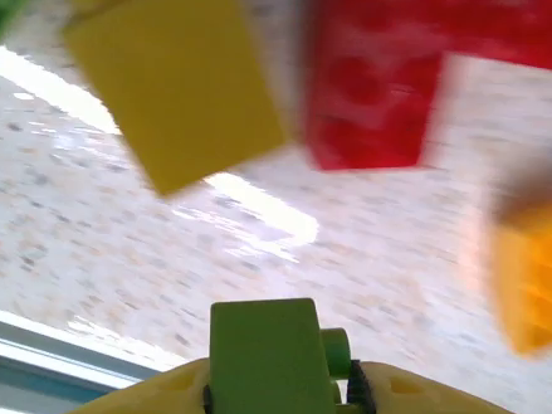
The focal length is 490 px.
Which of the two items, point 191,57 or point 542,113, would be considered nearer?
point 191,57

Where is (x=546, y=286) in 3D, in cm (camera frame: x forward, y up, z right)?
(16.4, -2.7, 9.2)

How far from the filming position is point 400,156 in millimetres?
124

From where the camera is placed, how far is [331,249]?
16.3 centimetres

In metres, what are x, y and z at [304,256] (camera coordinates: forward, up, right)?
(0.162, -0.016, 0.010)

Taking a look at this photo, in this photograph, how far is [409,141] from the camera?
123 mm

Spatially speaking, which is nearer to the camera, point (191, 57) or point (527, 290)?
point (191, 57)

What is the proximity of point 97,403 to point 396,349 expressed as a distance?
0.494 ft

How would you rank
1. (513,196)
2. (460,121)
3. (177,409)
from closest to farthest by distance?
1. (177,409)
2. (460,121)
3. (513,196)

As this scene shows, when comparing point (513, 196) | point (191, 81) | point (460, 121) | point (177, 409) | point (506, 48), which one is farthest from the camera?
point (513, 196)

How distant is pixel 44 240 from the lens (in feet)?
0.457

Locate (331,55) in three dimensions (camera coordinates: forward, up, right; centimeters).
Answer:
(10.6, 3.3, 1.2)

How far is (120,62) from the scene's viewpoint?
0.087 m

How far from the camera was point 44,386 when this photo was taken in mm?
183

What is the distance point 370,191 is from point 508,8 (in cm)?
6.4

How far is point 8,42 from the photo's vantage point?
11.0 centimetres

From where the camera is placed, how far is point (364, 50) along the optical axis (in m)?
0.107

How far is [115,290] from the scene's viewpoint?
154mm

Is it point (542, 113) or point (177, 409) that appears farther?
point (542, 113)

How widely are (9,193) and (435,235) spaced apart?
0.133 meters

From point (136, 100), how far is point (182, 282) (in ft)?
0.262
